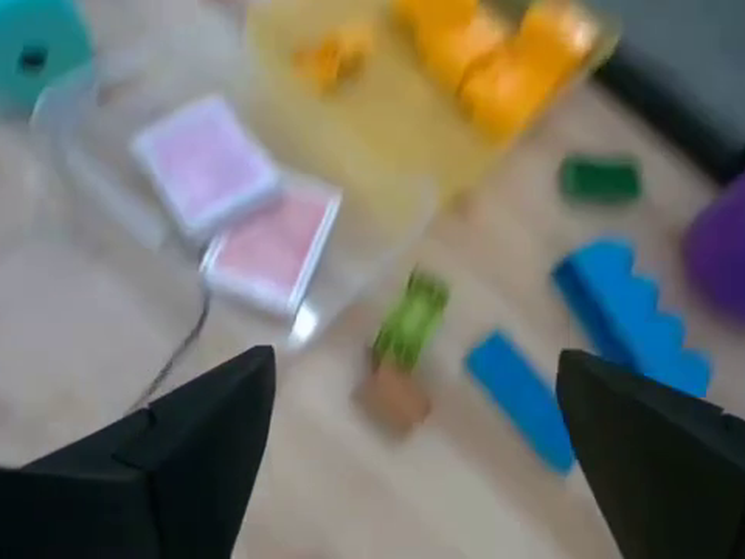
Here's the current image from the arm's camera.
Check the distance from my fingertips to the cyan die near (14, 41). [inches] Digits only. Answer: 13.5
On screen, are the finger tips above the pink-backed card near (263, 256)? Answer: no
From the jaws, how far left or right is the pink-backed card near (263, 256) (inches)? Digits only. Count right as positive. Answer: -3.2
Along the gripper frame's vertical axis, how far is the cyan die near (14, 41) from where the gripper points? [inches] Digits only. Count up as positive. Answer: 3.4
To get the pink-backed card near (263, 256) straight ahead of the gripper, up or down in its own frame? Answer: down
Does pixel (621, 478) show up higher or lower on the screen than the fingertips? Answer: lower
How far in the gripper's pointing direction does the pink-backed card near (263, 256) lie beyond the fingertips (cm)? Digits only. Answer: 21.1
